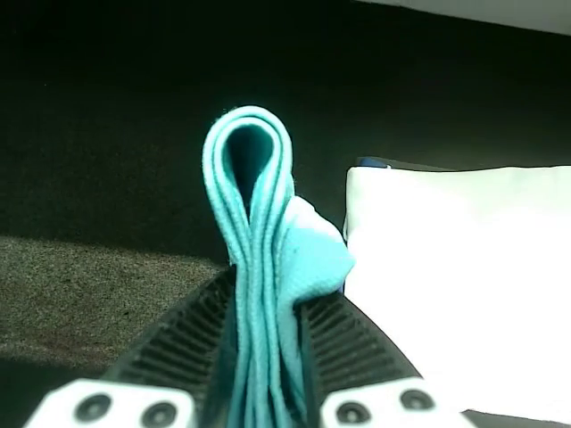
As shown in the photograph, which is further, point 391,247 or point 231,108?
point 231,108

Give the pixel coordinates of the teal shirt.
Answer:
[254,223]

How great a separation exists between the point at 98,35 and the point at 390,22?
0.24m

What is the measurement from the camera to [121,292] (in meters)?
0.30

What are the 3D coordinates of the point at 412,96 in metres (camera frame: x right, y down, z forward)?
(0.109, -0.092, 0.336)

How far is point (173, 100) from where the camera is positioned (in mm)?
329

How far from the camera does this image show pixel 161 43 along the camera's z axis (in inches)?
13.31

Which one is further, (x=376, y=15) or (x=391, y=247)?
(x=376, y=15)

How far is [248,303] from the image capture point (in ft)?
0.38

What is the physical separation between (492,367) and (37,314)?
0.30 metres

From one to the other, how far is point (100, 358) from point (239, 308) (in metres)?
0.22

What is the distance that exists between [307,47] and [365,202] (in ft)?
0.51

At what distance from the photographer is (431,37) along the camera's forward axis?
347mm

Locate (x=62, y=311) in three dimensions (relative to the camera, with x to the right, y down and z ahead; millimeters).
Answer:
(-156, 74, 292)

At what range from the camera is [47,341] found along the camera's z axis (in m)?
0.29

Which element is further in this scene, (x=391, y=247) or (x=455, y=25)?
(x=455, y=25)

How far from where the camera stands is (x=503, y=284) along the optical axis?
246 millimetres

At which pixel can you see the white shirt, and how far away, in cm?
(454, 284), 24.5 cm

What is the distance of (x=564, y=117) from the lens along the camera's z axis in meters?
0.34
